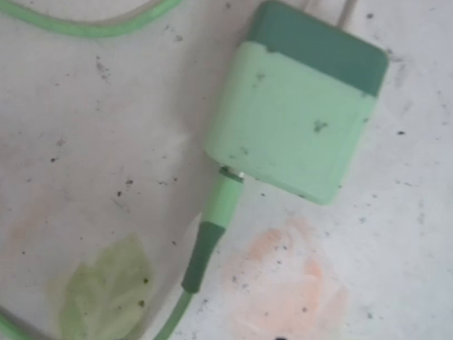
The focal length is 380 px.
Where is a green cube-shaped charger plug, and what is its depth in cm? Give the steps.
Pixel: (305, 74)
Opposite edges: (229, 74), (363, 129)
Apparent span = sqrt((363 - 229)^2 + (129 - 74)^2) = 145 px
True span ≈ 4.1 cm
Distance from the camera = focal length * true span / apparent span = 380 * 4.1 / 145 = 10.7 cm
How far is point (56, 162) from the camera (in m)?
0.12
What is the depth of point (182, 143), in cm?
12.8
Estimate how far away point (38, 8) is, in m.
0.12
